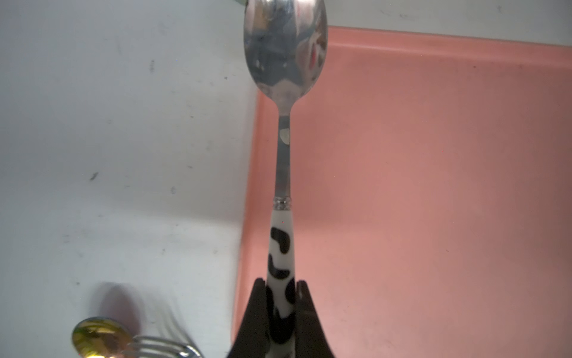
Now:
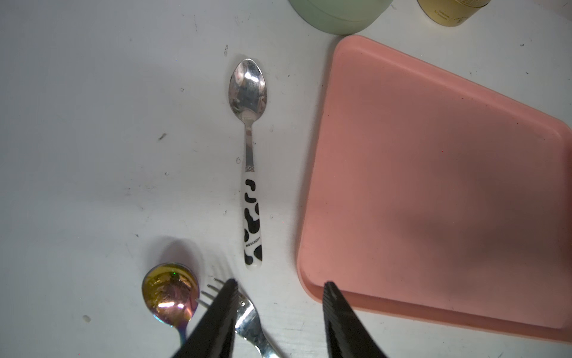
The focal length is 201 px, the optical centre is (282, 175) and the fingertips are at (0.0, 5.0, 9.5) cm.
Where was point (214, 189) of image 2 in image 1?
[150, 226]
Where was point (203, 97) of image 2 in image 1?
[132, 124]
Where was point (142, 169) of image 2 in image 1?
[77, 214]
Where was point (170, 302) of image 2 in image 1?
[100, 355]
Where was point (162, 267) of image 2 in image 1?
[86, 322]
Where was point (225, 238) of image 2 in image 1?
[166, 279]
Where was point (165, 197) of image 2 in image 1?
[101, 241]
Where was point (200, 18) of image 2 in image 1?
[122, 36]
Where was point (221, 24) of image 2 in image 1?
[145, 36]
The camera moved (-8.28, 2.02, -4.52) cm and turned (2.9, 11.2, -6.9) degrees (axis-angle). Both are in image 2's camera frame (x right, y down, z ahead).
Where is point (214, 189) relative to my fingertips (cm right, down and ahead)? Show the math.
In image 1: (150, 226)
Lens distortion: small
With the camera's turn undone = (150, 226) rotated by (-2.9, -11.2, 6.9) degrees = (75, 225)
Shift in x = 75 - 214 = -139 px
Pixels from centre = 75 - 282 = -207 px
Depth = (focal length · move right - pixels from centre · move ahead) / shift = (201 · (-8.28) - (-207) · (-4.52)) / (-139) = (-1664.28 - 935.64) / (-139) = -2599.92 / (-139) = 18.7 cm
Right of the camera = (x - centre x) · depth / focal length = (214 - 282) · 18.7 / 201 = -6.3 cm
Down from the camera = (y - centre y) · depth / focal length = (189 - 175) · 18.7 / 201 = 1.3 cm
From the fingertips = (right, down, depth) - fingertips = (-6.3, 1.3, 18.7) - (0.0, 5.0, 9.5) = (-6.3, -3.7, 9.2) cm
Would closing now pinch that exact spot? no
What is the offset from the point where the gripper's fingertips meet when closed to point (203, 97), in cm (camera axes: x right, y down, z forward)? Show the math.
In image 1: (132, 124)
Lens distortion: small
With the camera's turn undone = (132, 124) rotated by (-2.9, -11.2, 6.9) degrees = (71, 103)
Shift in x = 71 - 203 = -132 px
Pixels from centre = 71 - 282 = -211 px
Depth = (focal length · move right - pixels from centre · move ahead) / shift = (201 · (-8.28) - (-211) · (-4.52)) / (-132) = (-1664.28 - 953.72) / (-132) = -2618 / (-132) = 19.8 cm
Right of the camera ≈ -7.8 cm
Down from the camera ≈ -7.1 cm
From the fingertips = (right, down, depth) - fingertips = (-7.8, -7.1, 19.8) - (0.0, 5.0, 9.5) = (-7.8, -12.1, 10.3) cm
Would closing now pinch that exact spot? no
